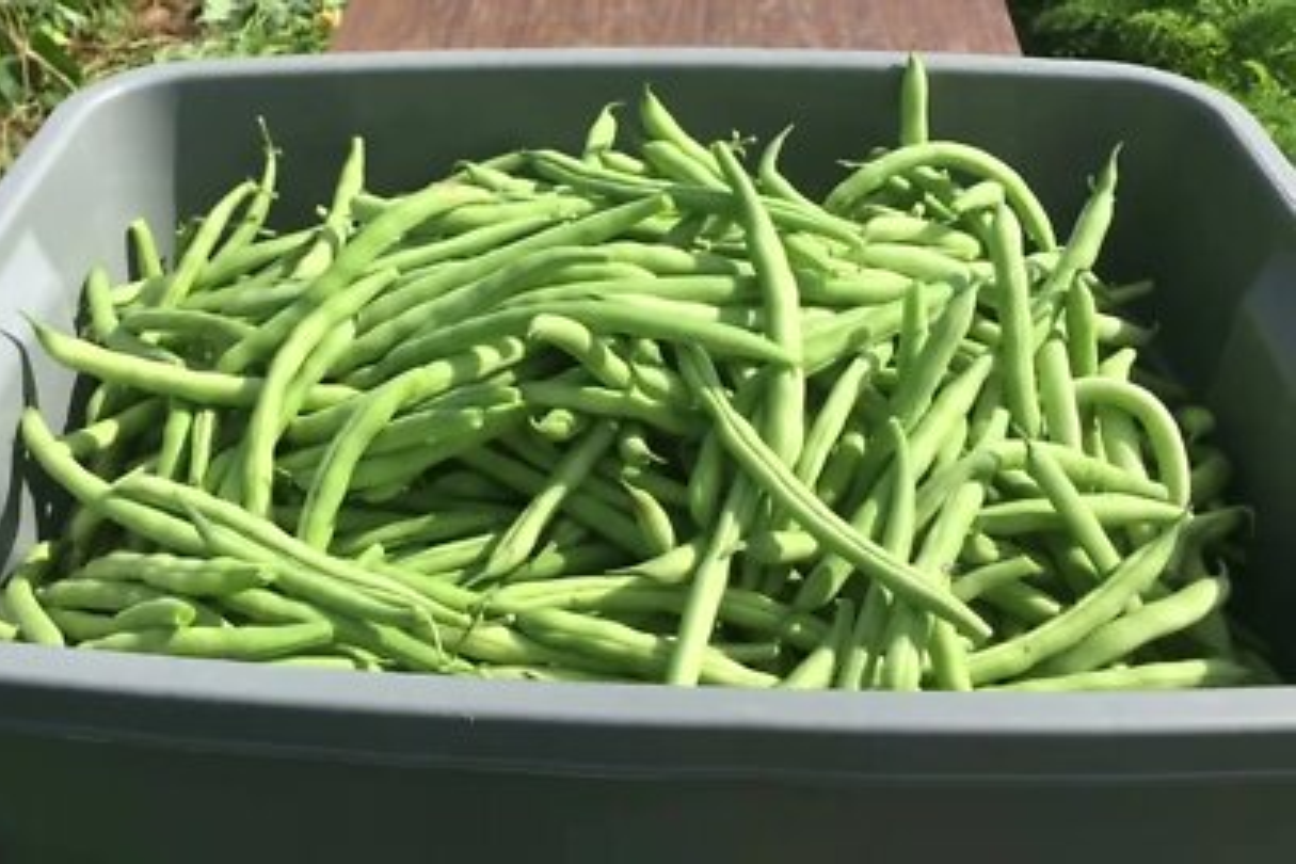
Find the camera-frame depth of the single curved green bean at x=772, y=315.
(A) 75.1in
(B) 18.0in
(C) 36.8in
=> (C) 36.8in
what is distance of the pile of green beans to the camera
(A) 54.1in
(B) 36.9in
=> (B) 36.9in
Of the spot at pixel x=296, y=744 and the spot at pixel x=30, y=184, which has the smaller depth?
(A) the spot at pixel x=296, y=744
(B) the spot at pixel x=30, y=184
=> (A) the spot at pixel x=296, y=744
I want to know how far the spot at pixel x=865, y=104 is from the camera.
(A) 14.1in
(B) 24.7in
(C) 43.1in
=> (C) 43.1in
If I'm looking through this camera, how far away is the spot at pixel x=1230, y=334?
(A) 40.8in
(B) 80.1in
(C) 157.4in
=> (A) 40.8in
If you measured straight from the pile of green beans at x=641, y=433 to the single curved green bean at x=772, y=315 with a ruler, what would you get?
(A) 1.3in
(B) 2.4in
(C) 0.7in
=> (B) 2.4in
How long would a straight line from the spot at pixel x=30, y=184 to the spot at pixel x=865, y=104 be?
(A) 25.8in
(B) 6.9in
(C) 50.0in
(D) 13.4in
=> (D) 13.4in
